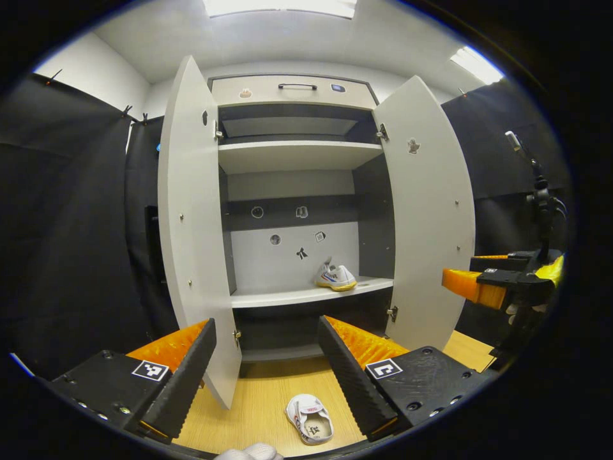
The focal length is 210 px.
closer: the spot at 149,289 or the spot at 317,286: the spot at 317,286
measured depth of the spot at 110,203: 59.6 centimeters
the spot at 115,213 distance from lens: 62.4 centimeters
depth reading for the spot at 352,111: 53.9 centimeters
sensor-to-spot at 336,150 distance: 54.3 centimeters
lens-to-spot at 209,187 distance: 36.8 centimeters
